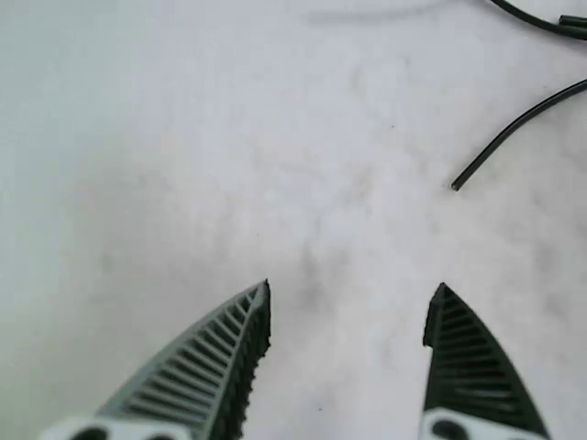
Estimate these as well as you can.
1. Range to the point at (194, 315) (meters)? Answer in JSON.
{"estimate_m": 0.161}
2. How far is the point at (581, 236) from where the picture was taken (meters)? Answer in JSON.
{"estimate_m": 0.145}
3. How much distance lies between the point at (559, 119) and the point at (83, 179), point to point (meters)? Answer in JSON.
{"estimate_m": 0.189}
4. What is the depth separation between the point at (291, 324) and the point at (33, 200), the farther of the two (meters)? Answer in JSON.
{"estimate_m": 0.026}
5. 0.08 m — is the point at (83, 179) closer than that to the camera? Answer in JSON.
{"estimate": false}
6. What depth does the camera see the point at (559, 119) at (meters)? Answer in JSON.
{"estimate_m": 0.152}
